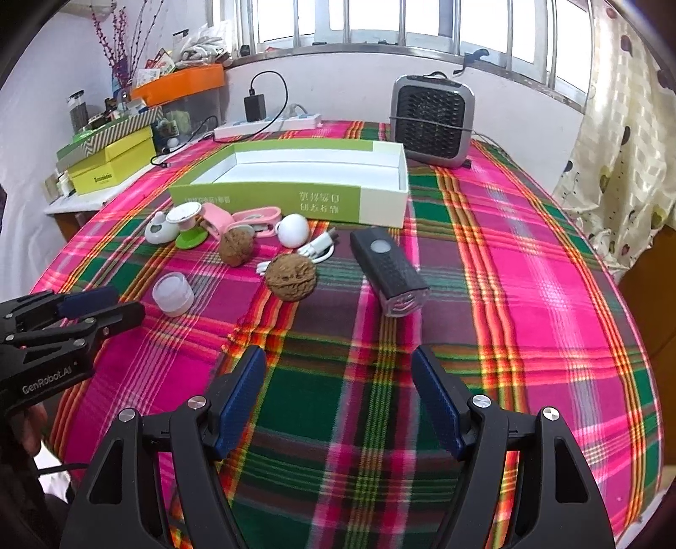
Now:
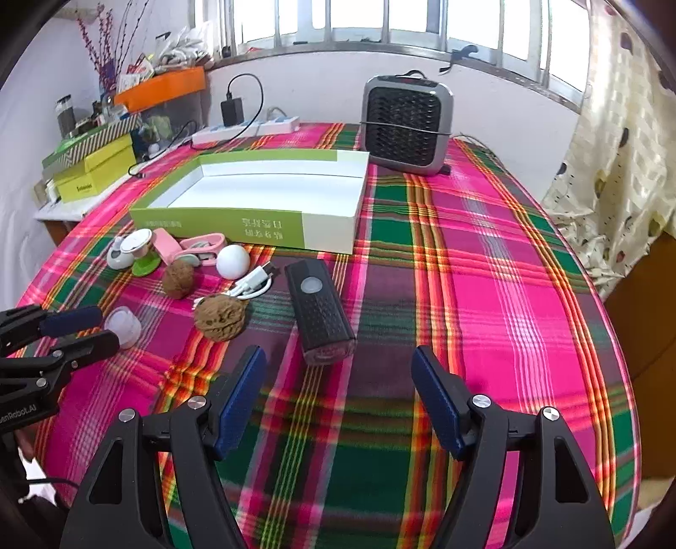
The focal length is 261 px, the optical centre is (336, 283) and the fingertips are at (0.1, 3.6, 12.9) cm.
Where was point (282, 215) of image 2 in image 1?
[340, 189]
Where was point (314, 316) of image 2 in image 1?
[391, 270]
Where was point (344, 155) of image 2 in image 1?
[379, 146]
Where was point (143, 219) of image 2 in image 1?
[185, 196]
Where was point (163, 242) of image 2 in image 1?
[213, 214]
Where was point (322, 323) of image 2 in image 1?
[399, 275]
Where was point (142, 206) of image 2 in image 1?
[184, 183]
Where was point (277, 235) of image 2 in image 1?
[333, 209]
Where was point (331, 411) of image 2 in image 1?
[410, 356]
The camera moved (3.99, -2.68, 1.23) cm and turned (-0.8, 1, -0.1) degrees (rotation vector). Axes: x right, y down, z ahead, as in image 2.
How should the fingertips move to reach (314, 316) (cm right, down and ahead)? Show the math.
Same point in image 1: (391, 270)
Lens distortion: small
With the camera's turn undone = (391, 270) rotated by (0.8, -1, 0.1) degrees = (386, 266)
Shift in x = 386 - 314 = 72 px
Pixels from centre = 386 - 336 = 50 px
Depth = (focal length * move right - pixels from centre * move ahead) / shift = (261 * 3.99 - 50 * 1.23) / 72 = (1041.39 - 61.5) / 72 = 979.89 / 72 = 13.6 cm
Right of the camera = (x - centre x) * depth / focal length = (314 - 336) * 13.6 / 261 = -1.1 cm
Down from the camera = (y - centre y) * depth / focal length = (316 - 283) * 13.6 / 261 = 1.7 cm
From the fingertips = (right, down, depth) - fingertips = (-1.1, 1.7, 13.6) - (0.1, 3.6, 12.9) = (-1.2, -1.9, 0.7) cm
Between the fingers? maybe
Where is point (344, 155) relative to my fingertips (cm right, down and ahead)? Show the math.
Same point in image 1: (379, 146)
Lens distortion: too large to triangulate
Depth by eye ≈ 27.6 cm
Right of the camera ≈ 1.0 cm
Down from the camera ≈ -14.8 cm
From the fingertips = (right, down, depth) - fingertips = (1.0, -14.8, 27.6) - (0.1, 3.6, 12.9) = (0.9, -18.4, 14.7) cm
Between the fingers? no
